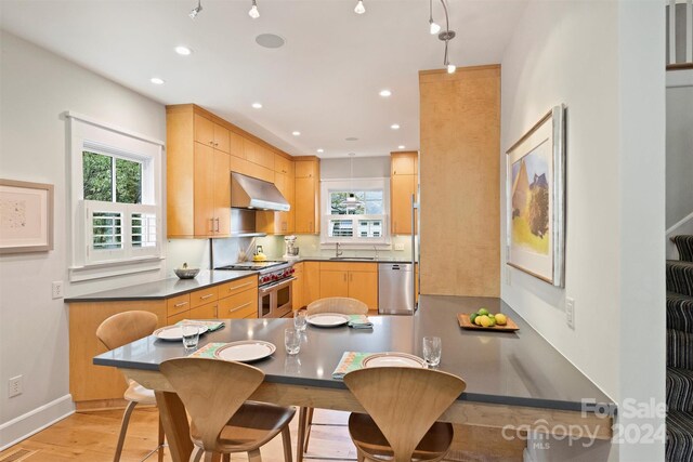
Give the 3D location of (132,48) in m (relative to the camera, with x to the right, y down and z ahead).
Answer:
(-1.53, -1.31, 2.42)

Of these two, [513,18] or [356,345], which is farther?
[513,18]

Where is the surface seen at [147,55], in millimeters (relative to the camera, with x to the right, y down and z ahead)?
(-1484, -1310, 2531)

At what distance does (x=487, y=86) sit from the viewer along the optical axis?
2637mm

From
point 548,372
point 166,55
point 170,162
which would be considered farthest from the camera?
point 170,162

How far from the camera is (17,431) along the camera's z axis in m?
2.29

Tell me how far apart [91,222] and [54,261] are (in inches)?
15.7

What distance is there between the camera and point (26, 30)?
2230mm

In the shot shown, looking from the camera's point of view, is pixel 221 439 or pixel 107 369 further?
pixel 107 369

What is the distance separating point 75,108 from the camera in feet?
8.86

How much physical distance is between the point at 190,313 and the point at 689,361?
10.9 feet

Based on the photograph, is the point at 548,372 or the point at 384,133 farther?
the point at 384,133

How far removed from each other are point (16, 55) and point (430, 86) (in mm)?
2945

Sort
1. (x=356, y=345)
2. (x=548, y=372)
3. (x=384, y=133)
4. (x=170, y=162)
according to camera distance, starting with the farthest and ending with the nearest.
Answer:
(x=384, y=133) → (x=170, y=162) → (x=356, y=345) → (x=548, y=372)

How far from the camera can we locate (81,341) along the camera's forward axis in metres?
2.65

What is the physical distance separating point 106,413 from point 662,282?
3.51m

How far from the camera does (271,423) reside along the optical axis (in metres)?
1.51

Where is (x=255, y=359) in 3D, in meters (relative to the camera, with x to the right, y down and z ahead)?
(-0.39, 0.55, 1.44)

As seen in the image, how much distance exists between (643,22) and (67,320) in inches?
146

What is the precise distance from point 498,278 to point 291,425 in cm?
194

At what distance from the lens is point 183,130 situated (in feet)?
11.7

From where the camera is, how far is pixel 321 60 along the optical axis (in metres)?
2.59

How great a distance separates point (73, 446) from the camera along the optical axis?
7.43ft
